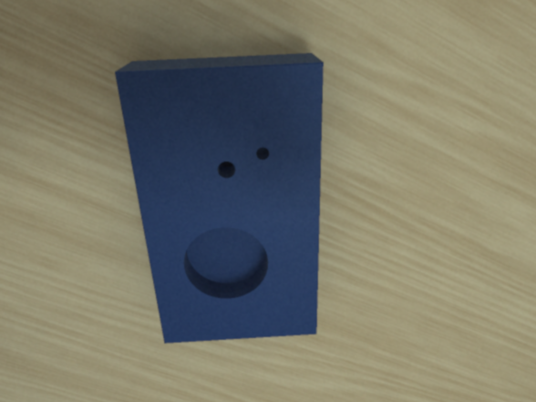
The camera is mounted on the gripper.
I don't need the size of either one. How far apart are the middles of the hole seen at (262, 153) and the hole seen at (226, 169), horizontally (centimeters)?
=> 1.6
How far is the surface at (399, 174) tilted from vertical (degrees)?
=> 90
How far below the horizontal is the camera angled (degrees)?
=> 65
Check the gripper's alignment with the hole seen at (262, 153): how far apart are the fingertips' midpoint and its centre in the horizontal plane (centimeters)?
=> 4.4
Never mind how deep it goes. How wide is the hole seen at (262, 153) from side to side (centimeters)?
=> 0.5
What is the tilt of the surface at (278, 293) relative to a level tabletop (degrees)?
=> 0
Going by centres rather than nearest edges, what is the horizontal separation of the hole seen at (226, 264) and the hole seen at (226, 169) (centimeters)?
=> 4.6
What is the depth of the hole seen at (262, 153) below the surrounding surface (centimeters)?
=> 0.7
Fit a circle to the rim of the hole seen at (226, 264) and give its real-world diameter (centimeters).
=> 3.9
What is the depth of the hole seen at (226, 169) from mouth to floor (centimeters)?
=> 1.4
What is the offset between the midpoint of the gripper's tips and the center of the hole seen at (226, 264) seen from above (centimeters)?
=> 2.3
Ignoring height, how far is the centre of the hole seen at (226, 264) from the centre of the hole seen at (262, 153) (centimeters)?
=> 5.6
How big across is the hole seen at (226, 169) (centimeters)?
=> 0.7
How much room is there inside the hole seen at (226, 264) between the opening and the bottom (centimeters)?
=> 1.3
